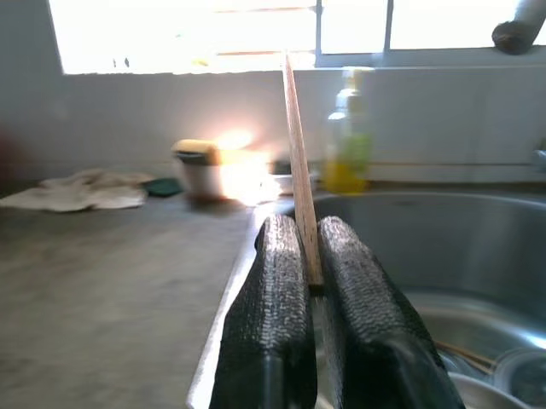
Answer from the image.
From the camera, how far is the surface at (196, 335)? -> 240 mm
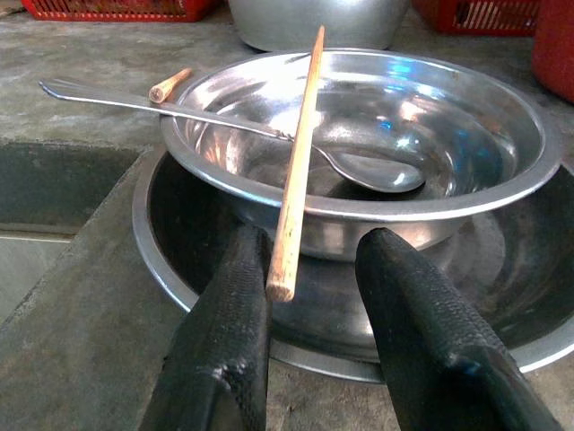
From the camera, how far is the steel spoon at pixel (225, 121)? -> 154 mm
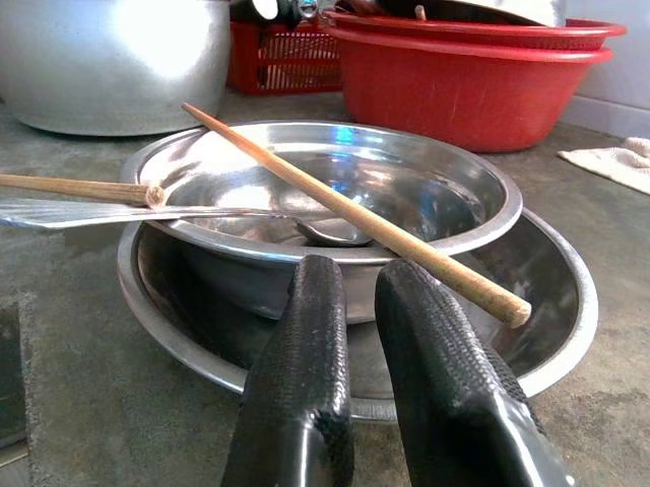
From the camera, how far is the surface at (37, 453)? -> 115 mm
